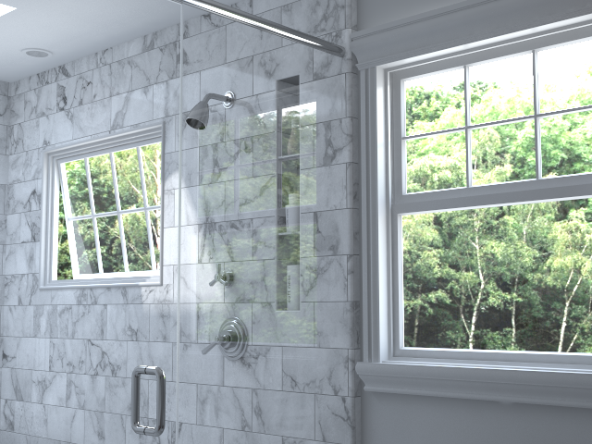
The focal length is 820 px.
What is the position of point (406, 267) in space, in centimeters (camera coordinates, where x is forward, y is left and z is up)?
(1521, -207, -85)

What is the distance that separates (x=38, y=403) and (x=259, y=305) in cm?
157

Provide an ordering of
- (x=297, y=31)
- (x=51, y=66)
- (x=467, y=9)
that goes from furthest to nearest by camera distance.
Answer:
(x=51, y=66), (x=297, y=31), (x=467, y=9)

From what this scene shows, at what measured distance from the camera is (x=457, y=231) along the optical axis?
593 inches

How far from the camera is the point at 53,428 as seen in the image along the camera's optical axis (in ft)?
17.7

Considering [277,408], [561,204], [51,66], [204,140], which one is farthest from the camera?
[561,204]

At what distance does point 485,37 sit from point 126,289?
148 inches

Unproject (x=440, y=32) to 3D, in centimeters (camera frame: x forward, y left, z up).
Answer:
(264, -47, 62)

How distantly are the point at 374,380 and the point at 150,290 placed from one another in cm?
317

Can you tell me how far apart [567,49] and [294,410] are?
1209 centimetres

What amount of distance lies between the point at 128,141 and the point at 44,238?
0.95 m

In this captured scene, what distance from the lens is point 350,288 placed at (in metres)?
2.83

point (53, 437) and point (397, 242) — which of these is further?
point (53, 437)

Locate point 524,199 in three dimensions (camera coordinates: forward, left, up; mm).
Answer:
(2472, -701, 69)

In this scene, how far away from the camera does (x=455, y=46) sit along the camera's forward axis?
8.56ft

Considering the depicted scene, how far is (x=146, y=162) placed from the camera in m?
6.34

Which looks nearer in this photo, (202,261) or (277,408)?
(277,408)

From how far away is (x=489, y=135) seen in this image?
15.4 m

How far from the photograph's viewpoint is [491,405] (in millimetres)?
2460

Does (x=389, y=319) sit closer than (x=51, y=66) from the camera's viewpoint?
Yes

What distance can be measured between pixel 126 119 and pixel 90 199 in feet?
2.23

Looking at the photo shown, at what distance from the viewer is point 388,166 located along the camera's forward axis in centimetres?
283

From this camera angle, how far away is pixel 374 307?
277 centimetres
